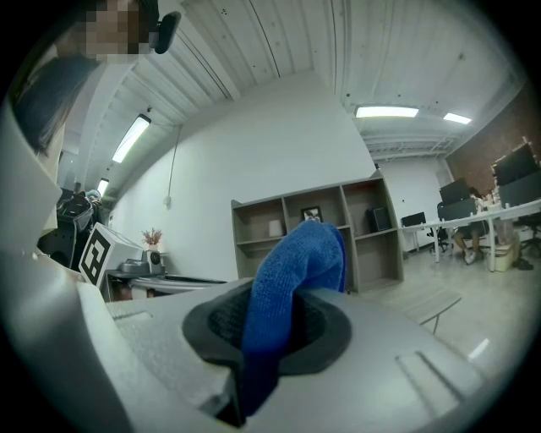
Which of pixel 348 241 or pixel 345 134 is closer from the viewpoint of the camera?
pixel 348 241

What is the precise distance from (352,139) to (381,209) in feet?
1.905

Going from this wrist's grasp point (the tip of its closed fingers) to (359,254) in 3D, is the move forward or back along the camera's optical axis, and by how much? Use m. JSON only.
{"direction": "forward", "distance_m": 0.528}

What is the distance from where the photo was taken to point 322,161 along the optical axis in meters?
0.810

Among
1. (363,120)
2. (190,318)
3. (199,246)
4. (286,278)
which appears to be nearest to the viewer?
(190,318)

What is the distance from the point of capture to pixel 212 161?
1.118 m

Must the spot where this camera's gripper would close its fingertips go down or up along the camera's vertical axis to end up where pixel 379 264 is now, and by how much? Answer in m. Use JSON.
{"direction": "down", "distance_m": 0.232}

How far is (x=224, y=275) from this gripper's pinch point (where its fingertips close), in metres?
0.944

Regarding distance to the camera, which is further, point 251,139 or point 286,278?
point 251,139

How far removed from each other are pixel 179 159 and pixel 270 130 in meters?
1.202

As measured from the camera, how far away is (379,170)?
54.7 centimetres

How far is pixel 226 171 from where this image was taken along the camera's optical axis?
103.7 centimetres

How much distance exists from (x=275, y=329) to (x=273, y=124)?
1.274m

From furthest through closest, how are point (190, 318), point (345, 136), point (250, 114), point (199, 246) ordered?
point (250, 114) > point (199, 246) > point (345, 136) > point (190, 318)

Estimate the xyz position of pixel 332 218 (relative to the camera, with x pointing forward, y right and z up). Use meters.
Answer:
(0.706, 0.362, -0.016)

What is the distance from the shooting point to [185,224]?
43.08 inches

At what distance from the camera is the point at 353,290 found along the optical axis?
21.02 inches

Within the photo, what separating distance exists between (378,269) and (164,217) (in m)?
2.009

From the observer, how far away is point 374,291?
456 mm

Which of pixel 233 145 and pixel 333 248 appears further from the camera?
pixel 233 145

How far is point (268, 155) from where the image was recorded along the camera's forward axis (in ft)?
3.090

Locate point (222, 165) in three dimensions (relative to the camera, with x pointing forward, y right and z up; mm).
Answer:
(1067, -439, 459)

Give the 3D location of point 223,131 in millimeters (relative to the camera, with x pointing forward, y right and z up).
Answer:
(1162, -506, 900)

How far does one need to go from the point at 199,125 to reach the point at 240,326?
2.050 meters

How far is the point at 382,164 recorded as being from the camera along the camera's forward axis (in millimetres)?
2919

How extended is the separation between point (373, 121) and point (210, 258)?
138.78 inches

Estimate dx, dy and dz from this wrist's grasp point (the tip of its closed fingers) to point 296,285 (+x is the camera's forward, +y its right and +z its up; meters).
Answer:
(-0.032, 0.023, 0.008)
